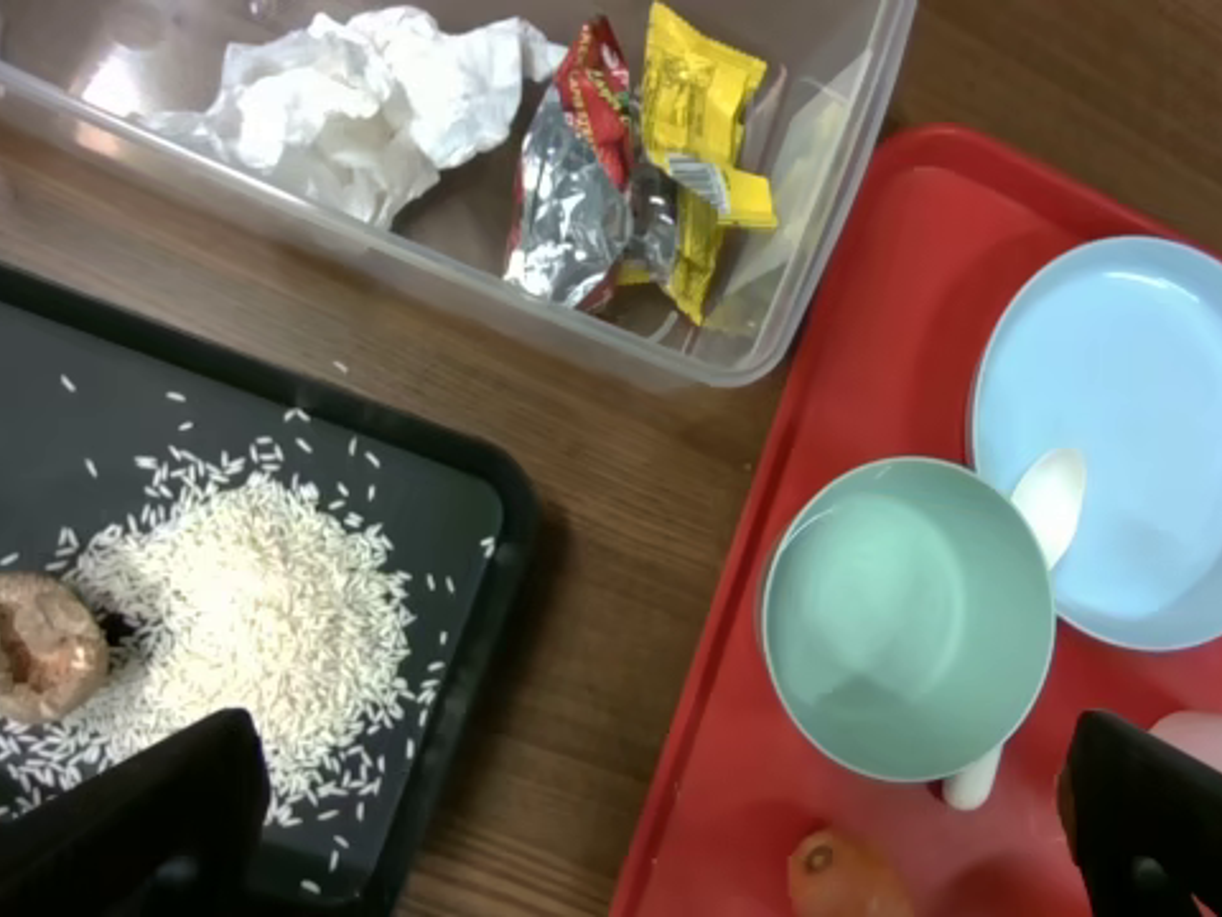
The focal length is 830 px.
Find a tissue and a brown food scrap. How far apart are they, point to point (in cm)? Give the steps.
Tissue: pixel (360, 103), depth ≈ 26.6 cm
Brown food scrap: pixel (34, 638), depth ≈ 26.3 cm
Offset across the image ≈ 20.2 cm
Depth offset = 26.6 − 26.3 = 0.3 cm
Straight-line distance = √(offset across the image² + depth offset²) = √(20.2² + 0.3²) = 20.2 cm
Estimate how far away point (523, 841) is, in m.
0.32
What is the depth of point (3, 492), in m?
0.28
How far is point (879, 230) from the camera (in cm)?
36.7
